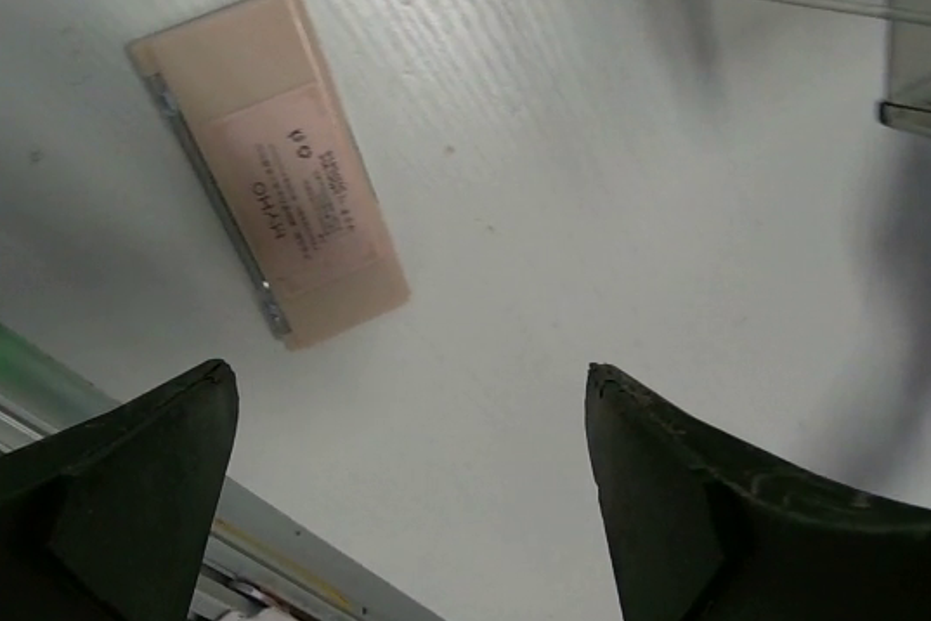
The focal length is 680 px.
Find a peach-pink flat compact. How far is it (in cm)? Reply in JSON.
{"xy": [269, 165], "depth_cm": 19.6}
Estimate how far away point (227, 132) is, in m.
0.19
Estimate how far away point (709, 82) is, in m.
0.24
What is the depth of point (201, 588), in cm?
28.0
